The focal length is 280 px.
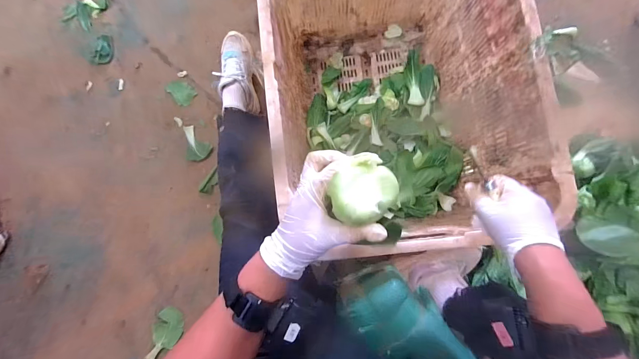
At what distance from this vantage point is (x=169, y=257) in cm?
81.7

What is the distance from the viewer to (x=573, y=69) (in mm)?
799

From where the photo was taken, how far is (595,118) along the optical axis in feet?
2.639

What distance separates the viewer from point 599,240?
56.5cm

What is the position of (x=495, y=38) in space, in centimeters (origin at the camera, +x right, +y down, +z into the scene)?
(34.5, -27.5, 54.8)

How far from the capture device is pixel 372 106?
776 mm

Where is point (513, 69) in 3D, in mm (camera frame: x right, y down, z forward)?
(353, -201, 511)

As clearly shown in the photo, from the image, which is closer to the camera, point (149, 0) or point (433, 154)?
point (433, 154)

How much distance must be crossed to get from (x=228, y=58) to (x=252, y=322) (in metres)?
0.708

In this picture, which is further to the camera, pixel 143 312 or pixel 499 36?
pixel 143 312

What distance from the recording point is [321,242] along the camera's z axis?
28.4cm

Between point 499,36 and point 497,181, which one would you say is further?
point 499,36

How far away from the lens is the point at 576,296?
269mm

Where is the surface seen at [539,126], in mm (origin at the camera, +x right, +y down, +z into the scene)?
(369, -89, 472)

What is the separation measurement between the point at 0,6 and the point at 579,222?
1.798 m

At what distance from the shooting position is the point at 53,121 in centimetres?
95.6

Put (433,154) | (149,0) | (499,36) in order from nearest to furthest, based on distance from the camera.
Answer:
1. (499,36)
2. (433,154)
3. (149,0)

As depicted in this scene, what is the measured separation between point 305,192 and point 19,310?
1.216 m

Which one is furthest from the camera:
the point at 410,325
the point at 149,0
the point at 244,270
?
the point at 149,0

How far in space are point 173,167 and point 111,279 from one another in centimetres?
39.8

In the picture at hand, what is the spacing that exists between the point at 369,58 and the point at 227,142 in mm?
492

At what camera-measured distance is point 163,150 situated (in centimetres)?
85.8

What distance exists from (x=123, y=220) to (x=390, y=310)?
86.4 centimetres
